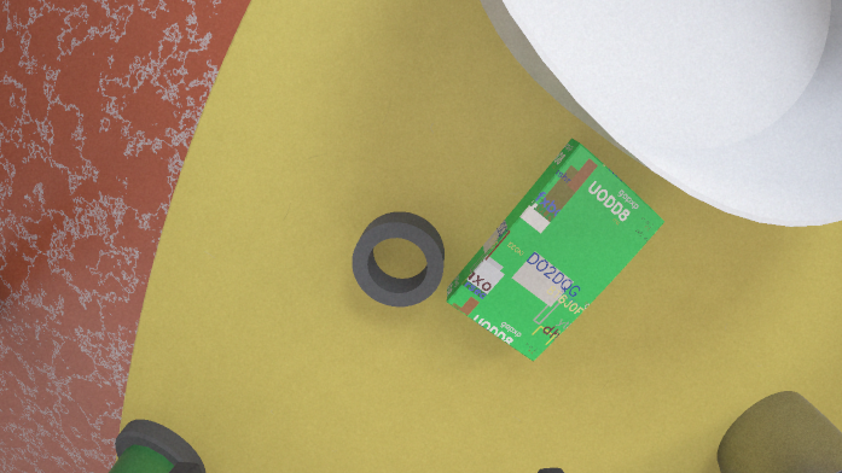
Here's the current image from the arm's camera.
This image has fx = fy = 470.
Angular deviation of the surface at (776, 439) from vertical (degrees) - 6°
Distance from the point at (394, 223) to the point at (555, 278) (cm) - 9cm
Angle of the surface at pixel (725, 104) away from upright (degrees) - 90°
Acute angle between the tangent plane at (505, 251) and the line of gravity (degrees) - 90°
